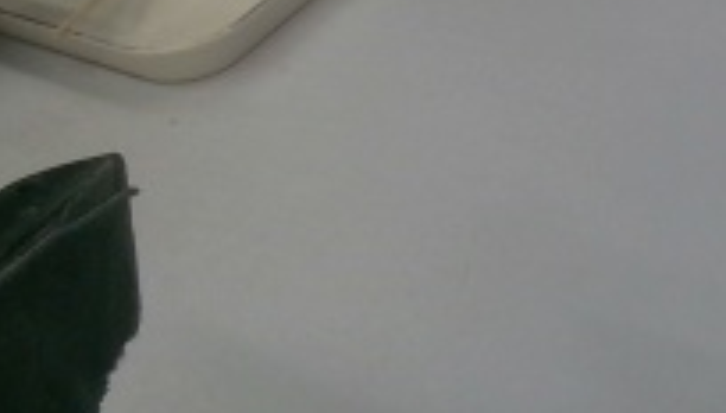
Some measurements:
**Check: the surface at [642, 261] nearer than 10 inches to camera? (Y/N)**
Y

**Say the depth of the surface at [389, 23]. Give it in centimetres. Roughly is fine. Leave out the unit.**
29

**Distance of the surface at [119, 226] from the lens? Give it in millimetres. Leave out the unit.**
82

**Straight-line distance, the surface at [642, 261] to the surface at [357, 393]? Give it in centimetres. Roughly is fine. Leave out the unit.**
8

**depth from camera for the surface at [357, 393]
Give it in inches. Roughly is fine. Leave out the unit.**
7

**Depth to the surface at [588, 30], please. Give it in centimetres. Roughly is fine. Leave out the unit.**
27

